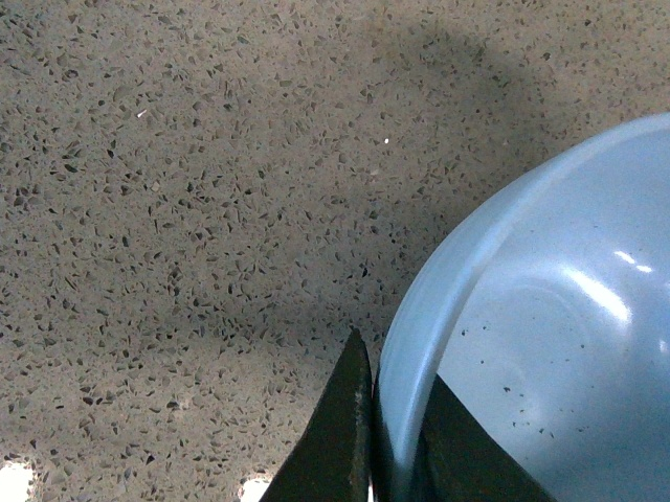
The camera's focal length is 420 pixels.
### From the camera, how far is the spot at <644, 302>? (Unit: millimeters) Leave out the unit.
130

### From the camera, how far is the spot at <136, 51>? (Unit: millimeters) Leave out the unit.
125

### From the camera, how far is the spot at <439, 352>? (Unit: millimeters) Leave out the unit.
66

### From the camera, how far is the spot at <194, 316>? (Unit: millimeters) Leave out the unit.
127

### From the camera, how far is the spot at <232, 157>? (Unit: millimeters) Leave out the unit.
131

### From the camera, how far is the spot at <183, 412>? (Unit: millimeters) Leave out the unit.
125

